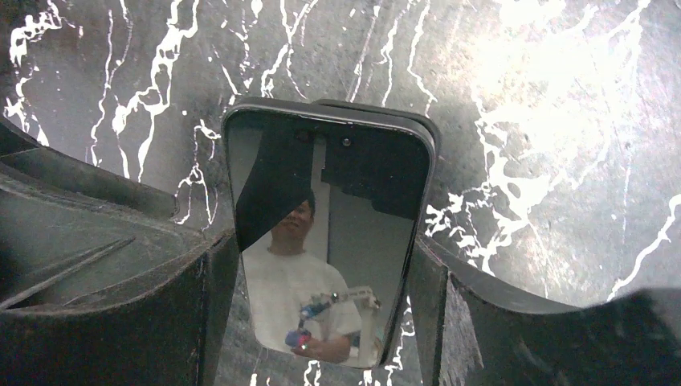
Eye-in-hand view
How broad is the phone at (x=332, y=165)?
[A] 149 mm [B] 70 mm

[B] 70 mm

